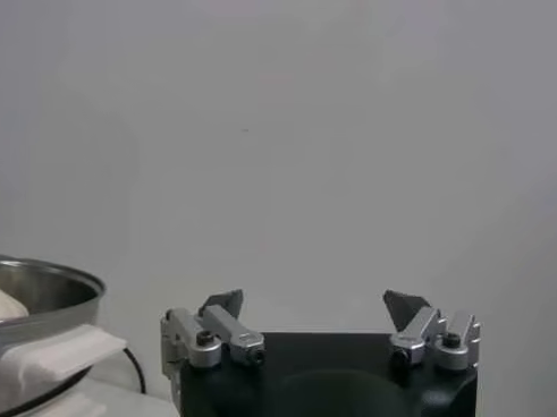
**Question:** Compare the depth of the spot at pixel column 56, row 30 and the spot at pixel column 284, row 77. Which is farther? Tell me briefly.
**Answer:** The more distant is the spot at pixel column 56, row 30.

**Question:** Give me the range from the camera to the spot at pixel column 124, row 112. Tell me briefly.
**Answer:** Looks like 68.5 centimetres.

**Question:** In this picture, how far from the camera is the spot at pixel column 263, row 93? Tell me briefly.
**Answer:** It's roughly 62.8 centimetres from the lens.

**Question:** i need the depth for the spot at pixel column 176, row 59
Tell me briefly.
**Answer:** Estimated at 67.0 centimetres.

